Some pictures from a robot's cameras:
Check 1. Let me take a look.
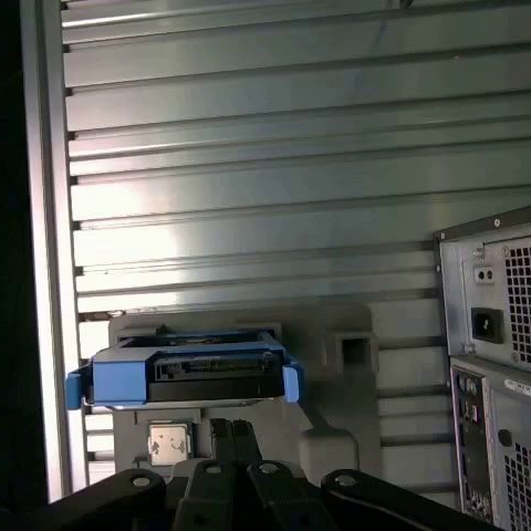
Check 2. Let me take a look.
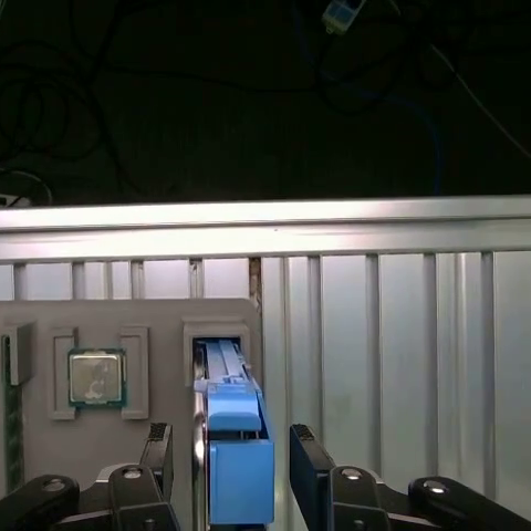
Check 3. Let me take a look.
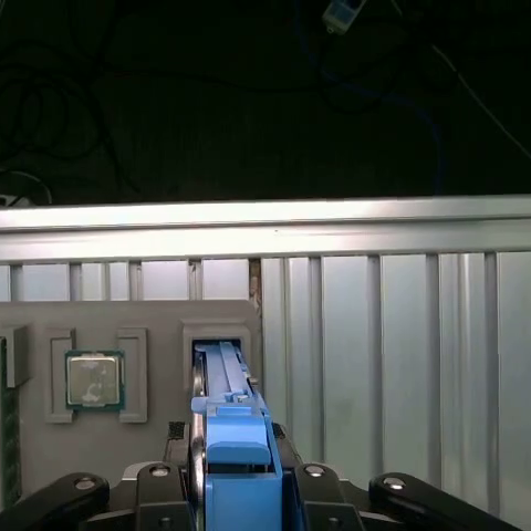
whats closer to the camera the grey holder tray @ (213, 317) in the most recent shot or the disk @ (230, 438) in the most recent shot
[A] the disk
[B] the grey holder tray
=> A
